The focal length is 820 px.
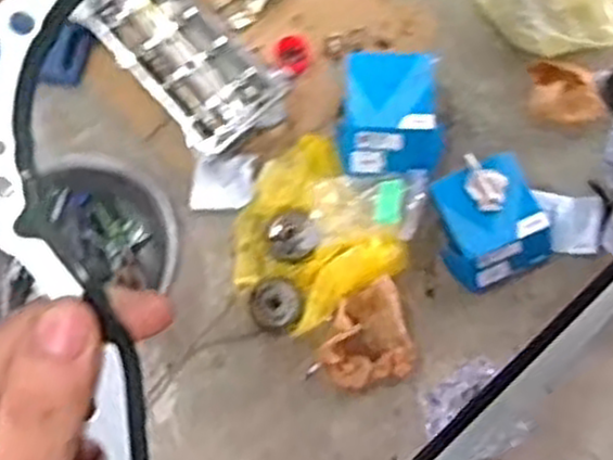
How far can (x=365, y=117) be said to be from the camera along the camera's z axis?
61.94 inches

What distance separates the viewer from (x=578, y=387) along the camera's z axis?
4.821 ft

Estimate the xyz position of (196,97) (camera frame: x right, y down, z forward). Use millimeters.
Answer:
(-218, -270, 1640)

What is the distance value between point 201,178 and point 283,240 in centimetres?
21.1

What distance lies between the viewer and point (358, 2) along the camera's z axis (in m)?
1.737

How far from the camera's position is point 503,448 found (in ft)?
4.741

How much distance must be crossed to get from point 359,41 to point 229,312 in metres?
0.621

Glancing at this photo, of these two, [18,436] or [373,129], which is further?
[373,129]

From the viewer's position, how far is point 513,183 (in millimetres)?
1492

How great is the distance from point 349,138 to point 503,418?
58.8 cm

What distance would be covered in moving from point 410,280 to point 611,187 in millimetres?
432

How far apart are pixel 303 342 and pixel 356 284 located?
0.162 meters

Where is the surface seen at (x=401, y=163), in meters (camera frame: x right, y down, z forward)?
(0.184, -0.130, 1.553)

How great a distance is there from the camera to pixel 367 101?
5.158 ft

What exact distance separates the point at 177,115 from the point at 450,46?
1.939 ft

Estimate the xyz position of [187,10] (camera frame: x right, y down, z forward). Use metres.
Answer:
(-0.243, -0.452, 1.658)

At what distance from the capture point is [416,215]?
147.6cm

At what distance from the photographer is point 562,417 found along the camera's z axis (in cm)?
146.3

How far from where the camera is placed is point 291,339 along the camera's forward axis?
1551 mm
